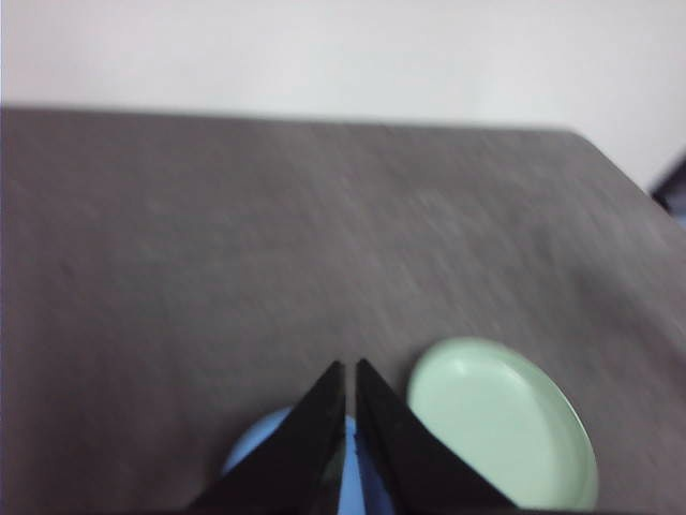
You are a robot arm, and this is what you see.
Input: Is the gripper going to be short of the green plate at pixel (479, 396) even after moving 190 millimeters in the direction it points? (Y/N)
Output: Y
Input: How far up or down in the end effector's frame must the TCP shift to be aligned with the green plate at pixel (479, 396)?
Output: It's 0.251 meters down.
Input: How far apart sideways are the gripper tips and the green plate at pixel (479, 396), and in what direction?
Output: Close to 0.137 meters to the right.
